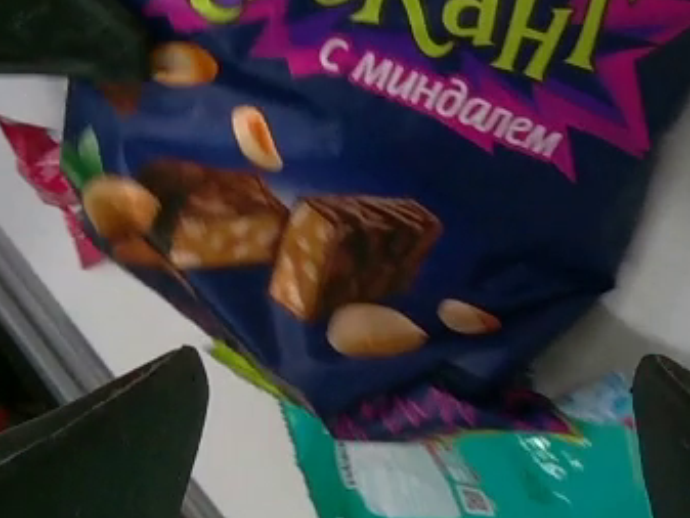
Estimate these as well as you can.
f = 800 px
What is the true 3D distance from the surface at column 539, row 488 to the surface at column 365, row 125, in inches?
5.2 inches

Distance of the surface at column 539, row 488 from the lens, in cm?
25.4 centimetres

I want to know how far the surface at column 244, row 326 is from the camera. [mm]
225 millimetres

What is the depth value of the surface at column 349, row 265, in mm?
218 millimetres

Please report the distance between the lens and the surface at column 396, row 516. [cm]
30.0 centimetres

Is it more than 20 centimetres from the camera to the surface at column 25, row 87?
yes

